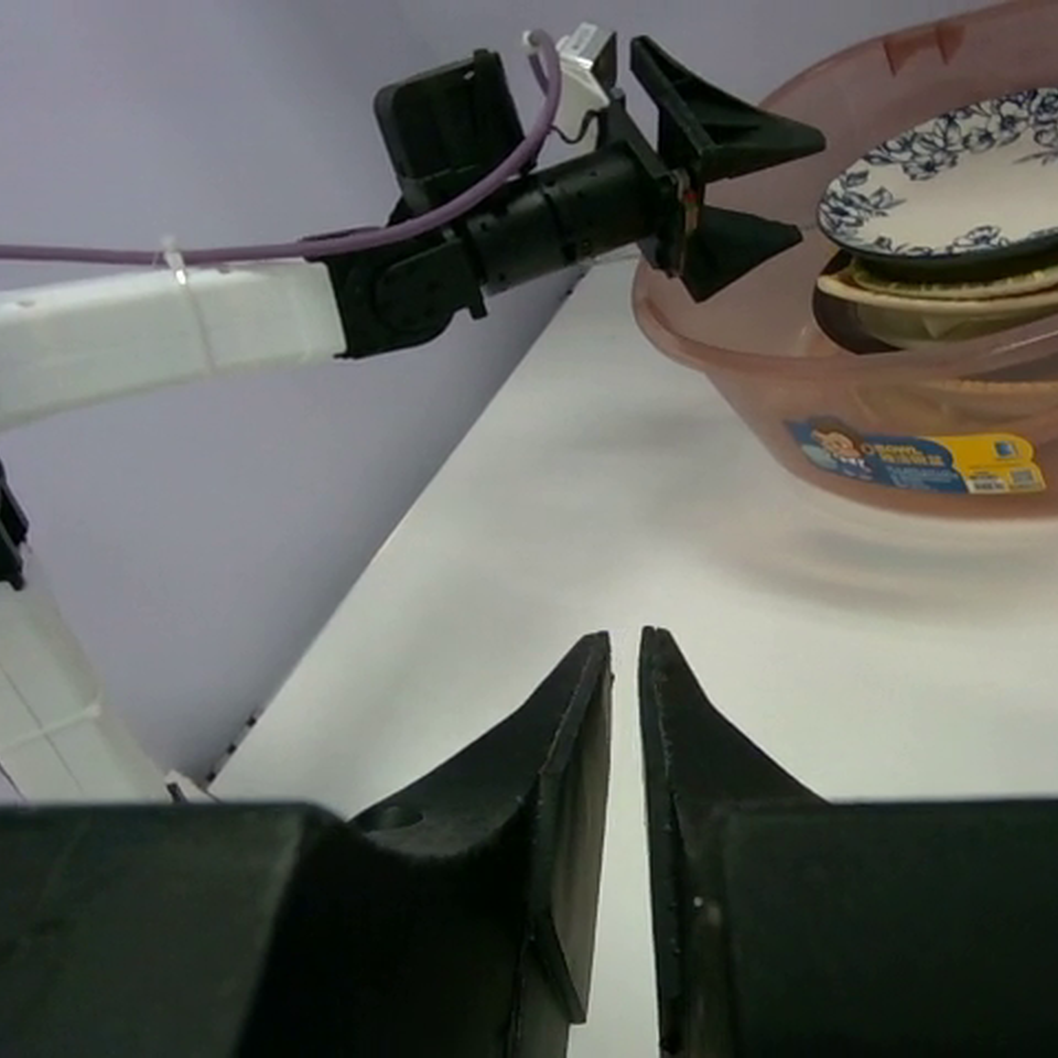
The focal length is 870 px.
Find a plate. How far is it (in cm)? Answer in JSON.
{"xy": [1008, 177], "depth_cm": 53.0}
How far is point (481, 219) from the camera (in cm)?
46.1
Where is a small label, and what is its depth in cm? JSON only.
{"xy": [984, 463], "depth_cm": 44.8}
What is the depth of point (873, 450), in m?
0.479
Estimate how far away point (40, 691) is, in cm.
44.7
